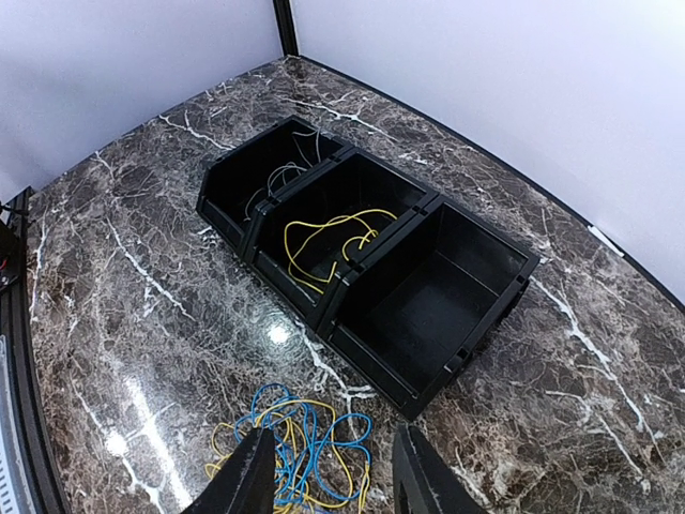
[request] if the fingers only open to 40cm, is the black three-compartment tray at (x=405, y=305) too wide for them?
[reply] No
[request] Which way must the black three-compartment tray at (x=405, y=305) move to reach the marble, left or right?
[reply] Left
